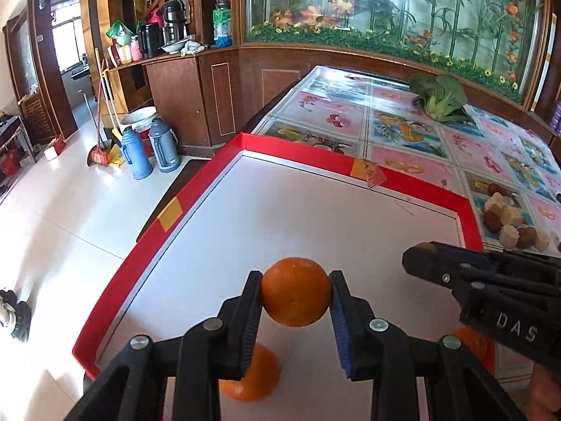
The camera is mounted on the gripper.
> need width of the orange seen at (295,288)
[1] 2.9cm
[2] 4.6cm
1
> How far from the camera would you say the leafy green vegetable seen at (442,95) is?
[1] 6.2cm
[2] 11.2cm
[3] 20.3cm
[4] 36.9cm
4
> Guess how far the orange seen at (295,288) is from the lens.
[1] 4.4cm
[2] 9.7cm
2
